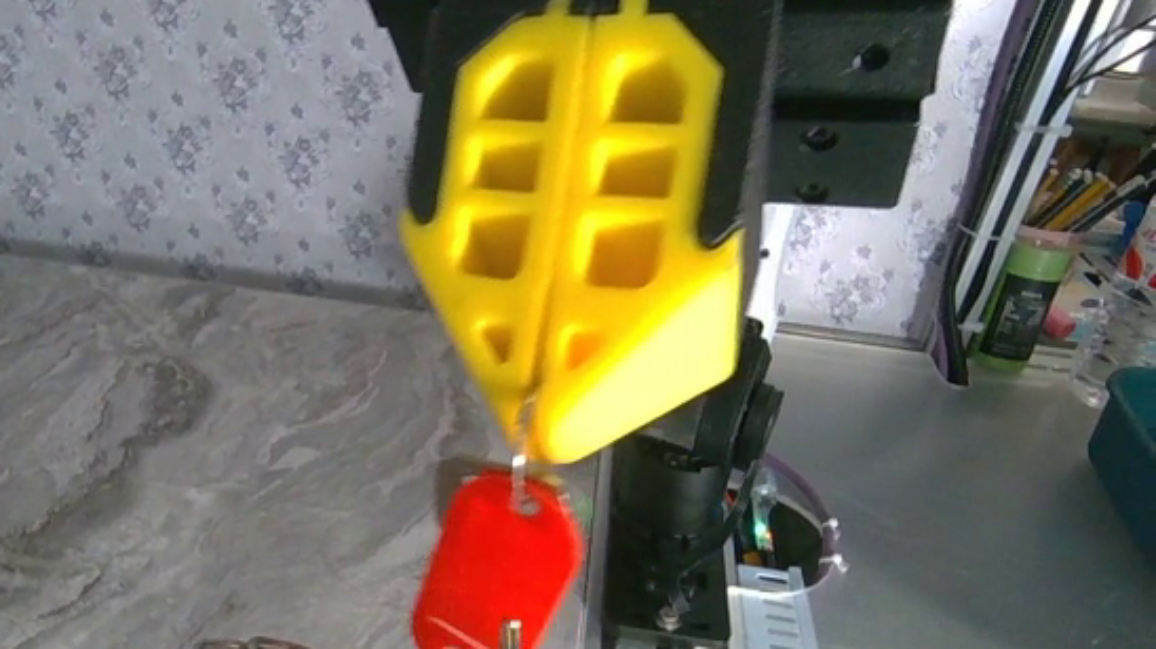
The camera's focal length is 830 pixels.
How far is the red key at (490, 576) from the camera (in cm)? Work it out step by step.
Real size ≈ 1.9 cm
Endpoints: (433, 558), (559, 598)
Size in pixels = √((559 − 433)² + (598 − 558)²) = 132 px
Depth = focal length × real size / size in pixels = 830 × 1.9 / 132 = 11.9 cm
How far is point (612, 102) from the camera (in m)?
0.12
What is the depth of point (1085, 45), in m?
0.59
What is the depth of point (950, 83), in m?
0.65
